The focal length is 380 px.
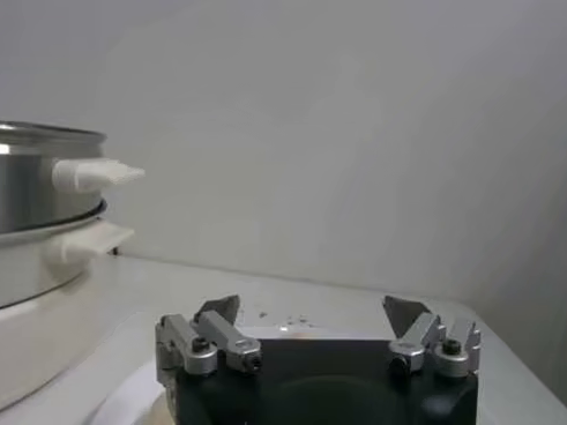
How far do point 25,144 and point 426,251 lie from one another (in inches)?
23.18

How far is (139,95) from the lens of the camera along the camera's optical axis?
2.134 ft

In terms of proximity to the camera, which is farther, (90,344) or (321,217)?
(321,217)

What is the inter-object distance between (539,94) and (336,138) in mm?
332

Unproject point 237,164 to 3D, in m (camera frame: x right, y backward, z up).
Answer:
(-0.079, -0.654, 0.082)

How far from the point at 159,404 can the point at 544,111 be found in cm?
67.8

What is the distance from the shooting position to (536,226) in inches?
24.88

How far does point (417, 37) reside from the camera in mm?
589

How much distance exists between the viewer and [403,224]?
64.7 centimetres

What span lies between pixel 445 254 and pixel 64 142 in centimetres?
58.9

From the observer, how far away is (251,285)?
2.059ft

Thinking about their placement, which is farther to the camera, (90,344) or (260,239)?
(260,239)

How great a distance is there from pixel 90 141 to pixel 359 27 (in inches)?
17.71

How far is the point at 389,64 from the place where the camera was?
1.970 ft

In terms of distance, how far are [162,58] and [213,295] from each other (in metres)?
0.398

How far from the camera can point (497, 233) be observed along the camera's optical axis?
0.639 meters

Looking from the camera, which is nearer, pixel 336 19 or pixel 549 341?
pixel 336 19

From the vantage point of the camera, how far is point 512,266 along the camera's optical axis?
2.125 feet

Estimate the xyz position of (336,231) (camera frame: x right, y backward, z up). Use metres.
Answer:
(0.093, -0.658, -0.033)

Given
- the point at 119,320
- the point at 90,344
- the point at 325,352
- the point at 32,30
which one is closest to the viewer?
the point at 325,352

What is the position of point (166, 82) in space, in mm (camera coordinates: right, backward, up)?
(-196, -642, 218)

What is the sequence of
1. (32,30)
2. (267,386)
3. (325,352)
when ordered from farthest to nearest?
(32,30)
(325,352)
(267,386)

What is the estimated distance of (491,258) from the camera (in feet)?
2.124
